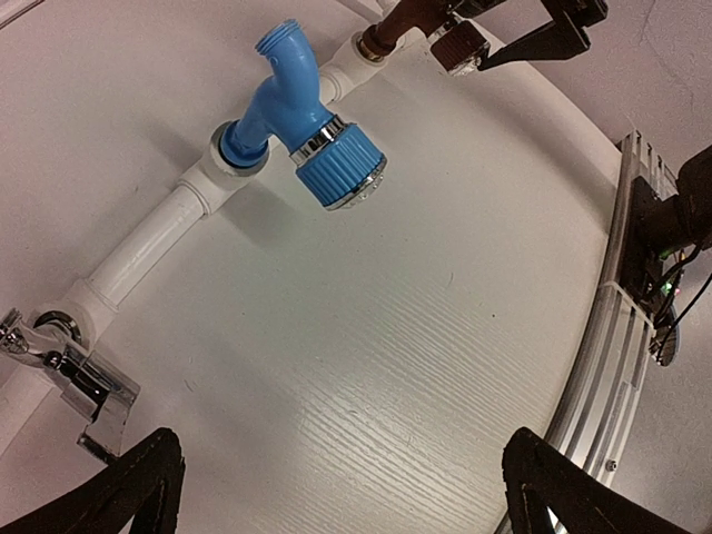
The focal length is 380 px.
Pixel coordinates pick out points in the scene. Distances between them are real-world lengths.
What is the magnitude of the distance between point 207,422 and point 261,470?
4.5 centimetres

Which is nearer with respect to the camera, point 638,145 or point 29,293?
point 29,293

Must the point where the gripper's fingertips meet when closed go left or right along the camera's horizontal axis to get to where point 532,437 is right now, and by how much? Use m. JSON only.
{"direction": "right", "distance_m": 0.048}

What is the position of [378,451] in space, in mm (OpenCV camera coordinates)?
(22, 126, 230)

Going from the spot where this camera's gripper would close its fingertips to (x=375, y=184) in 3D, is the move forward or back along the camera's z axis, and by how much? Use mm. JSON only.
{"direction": "forward", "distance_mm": 80}

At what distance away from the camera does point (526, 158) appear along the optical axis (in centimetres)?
36.8

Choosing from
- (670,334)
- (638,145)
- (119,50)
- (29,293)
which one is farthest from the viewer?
(638,145)

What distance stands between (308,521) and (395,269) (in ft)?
0.61

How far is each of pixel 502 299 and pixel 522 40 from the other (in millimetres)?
200

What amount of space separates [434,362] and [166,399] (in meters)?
0.18

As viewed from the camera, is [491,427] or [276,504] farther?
[491,427]

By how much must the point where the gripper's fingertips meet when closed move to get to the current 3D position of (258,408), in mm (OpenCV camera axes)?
(-55, 41, 127)

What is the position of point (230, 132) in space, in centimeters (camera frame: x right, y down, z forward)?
(-6.4, -7.1, 19.7)

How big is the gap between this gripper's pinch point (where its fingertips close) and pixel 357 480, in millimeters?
155

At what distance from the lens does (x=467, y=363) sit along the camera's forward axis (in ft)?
0.88

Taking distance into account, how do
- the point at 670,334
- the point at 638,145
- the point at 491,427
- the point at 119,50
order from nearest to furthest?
1. the point at 491,427
2. the point at 119,50
3. the point at 670,334
4. the point at 638,145

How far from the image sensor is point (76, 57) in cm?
26.9

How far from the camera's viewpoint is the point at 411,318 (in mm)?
268

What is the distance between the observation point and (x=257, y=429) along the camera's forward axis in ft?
0.71

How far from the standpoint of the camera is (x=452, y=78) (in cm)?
38.0

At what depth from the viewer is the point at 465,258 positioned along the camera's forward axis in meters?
0.30

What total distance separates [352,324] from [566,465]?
19.3 cm

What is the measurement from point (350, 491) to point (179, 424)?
0.12 metres

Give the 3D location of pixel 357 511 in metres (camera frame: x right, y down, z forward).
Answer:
(0.007, 0.164, 0.211)

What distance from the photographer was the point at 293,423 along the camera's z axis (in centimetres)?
22.2

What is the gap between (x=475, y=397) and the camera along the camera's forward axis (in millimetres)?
261

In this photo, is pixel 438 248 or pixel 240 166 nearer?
pixel 240 166
